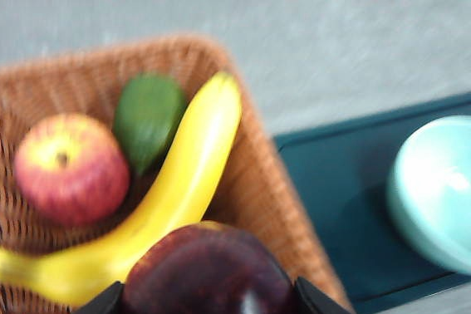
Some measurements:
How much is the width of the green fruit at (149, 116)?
4.8 cm.
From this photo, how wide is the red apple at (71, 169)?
6.8 cm.
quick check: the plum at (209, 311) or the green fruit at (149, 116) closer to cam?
The plum.
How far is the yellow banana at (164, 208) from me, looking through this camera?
25.4 cm.
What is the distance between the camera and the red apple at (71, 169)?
24.1 cm.
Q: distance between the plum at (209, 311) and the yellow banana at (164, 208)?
16.5 cm.
